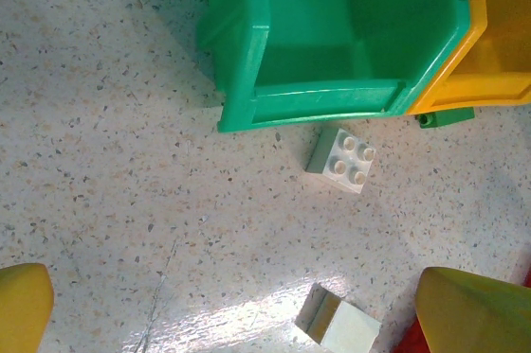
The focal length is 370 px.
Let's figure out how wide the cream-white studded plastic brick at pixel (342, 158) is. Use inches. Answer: 1.4 in.
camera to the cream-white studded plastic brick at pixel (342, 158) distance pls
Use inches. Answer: 9.0 in.
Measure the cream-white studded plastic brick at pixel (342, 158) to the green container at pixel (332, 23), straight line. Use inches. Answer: 3.6 in.
